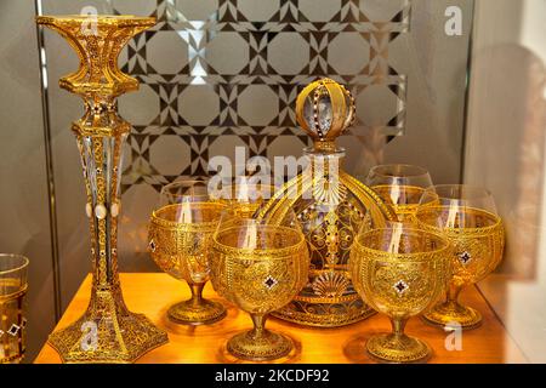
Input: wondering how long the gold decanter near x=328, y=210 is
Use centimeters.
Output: 22.0cm
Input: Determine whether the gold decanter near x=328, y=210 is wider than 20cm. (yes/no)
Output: No
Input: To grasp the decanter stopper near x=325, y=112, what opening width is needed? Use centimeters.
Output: 5.2cm
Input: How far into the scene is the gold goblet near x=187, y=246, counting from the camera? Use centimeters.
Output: 102.7cm
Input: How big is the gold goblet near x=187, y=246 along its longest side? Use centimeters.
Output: 12.9cm
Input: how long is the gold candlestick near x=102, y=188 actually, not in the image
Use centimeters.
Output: 29.0cm
